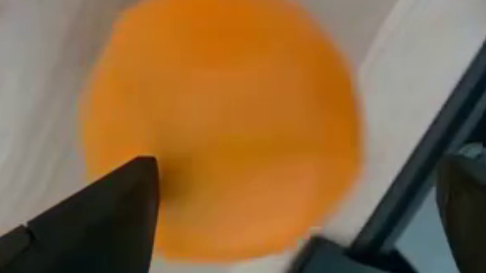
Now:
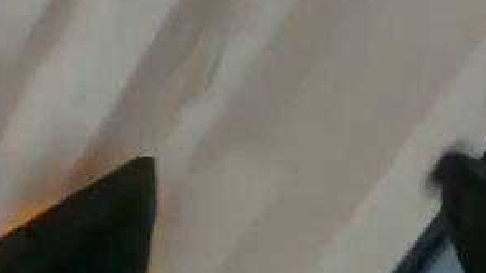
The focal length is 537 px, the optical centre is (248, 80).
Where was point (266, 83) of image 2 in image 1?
[20, 193]
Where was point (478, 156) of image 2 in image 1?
[349, 238]
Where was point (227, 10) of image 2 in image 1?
out of view
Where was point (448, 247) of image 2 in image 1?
out of view
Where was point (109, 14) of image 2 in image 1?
out of view
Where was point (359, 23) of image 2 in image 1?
hidden
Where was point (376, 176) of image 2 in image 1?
out of view
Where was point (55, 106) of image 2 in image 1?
out of view
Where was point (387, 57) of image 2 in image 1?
hidden
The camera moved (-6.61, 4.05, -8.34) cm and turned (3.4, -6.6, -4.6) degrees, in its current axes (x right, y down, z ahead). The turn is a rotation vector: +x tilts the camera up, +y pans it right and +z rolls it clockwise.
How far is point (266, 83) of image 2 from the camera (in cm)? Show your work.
Match in image 1: (20, 193)
Lens distortion: small
Corrected for the turn = (20, 193) rotated by (-3.4, 6.6, 4.6) degrees = (78, 205)
Parallax in x = 78 − 266 = -188 px
Pixels from centre = 78 − 248 = -170 px
Depth = (focal length × move right − pixels from centre × move ahead) ÷ parallax = (537 × (-6.61) − (-170) × (-8.34)) ÷ (-188) = (-3549.57 − 1417.8) ÷ (-188) = -4967.37 ÷ (-188) = 26.4 cm
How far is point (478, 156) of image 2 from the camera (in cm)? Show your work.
Match in image 1: (349, 238)
Lens distortion: small
Corrected for the turn = (349, 238) rotated by (-3.4, 6.6, 4.6) degrees = (402, 289)
Parallax in y = 289 − 156 = 133 px
Pixels from centre = 289 − 80 = 209 px
Depth = (focal length × move down − pixels from centre × move ahead) ÷ parallax = (537 × 4.05 − 209 × (-8.34)) ÷ 133 = (2174.85 − (-1743.06)) ÷ 133 = 3917.91 ÷ 133 = 29.5 cm
